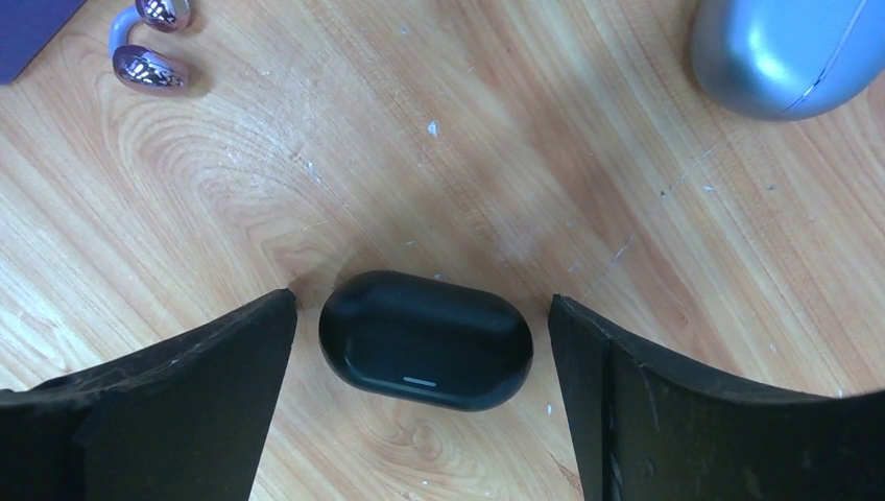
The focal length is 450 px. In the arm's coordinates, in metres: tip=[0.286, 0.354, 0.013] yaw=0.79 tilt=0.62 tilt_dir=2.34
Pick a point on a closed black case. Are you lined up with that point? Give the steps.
Closed black case: at (426, 338)
Spot straight below the gripper: (420, 302)
Offset right in the image ≈ 0.003 m
Offset up in the image ≈ -0.003 m
Image right, in the arm's axes = (cos(yaw), sin(yaw)) = (cos(0.79), sin(0.79)) = (0.704, 0.710)
Image up, in the arm's axes = (-sin(yaw), cos(yaw)) = (-0.710, 0.704)
Move = offset right × image right + offset up × image up = 0.003 × (0.704, 0.710) + (-0.003) × (-0.710, 0.704) = (0.004, 0.000) m
New position = tip + move = (0.286, 0.354) + (0.004, 0.000) = (0.290, 0.354) m
Distance to move = √(0.004² + 0.000²) = 0.004 m
Lined up (within 0.02 m)? 0.004 < 0.02, so yes
